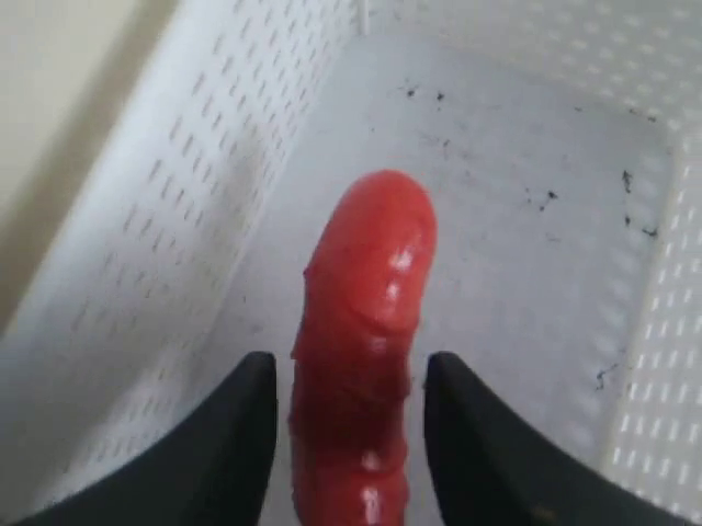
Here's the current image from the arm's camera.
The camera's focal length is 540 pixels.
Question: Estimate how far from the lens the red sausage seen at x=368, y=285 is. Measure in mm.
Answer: Roughly 99 millimetres from the viewpoint.

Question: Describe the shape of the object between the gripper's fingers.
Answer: It is long and roughly cylindrical with a rounded end.

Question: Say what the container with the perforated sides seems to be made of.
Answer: It seems to be made of white plastic.

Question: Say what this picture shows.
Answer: A red, sausage-like object lies between two dark gripper fingers in a white container with perforated sides and small dark specks on its bottom.

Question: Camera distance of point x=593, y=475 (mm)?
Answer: Around 73 millimetres.

